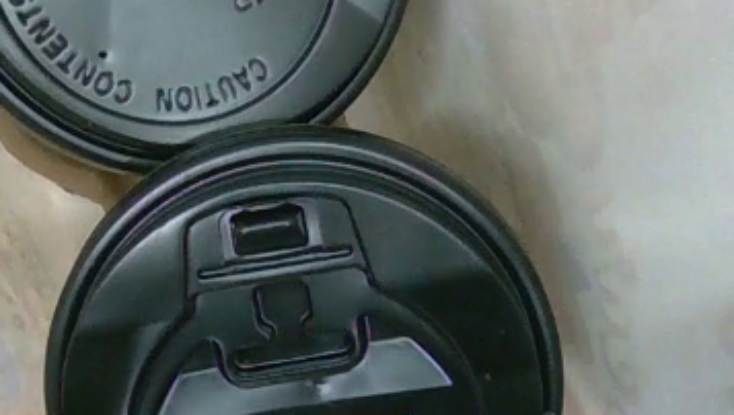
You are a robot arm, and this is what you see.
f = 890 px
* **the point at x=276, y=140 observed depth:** 13.8 centimeters
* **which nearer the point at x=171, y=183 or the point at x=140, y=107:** the point at x=171, y=183
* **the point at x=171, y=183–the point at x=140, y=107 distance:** 3.0 centimeters
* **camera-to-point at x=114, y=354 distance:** 13.3 centimeters
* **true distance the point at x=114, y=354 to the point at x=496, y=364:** 5.9 centimeters
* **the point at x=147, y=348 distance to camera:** 13.3 centimeters
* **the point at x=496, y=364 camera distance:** 13.9 centimeters
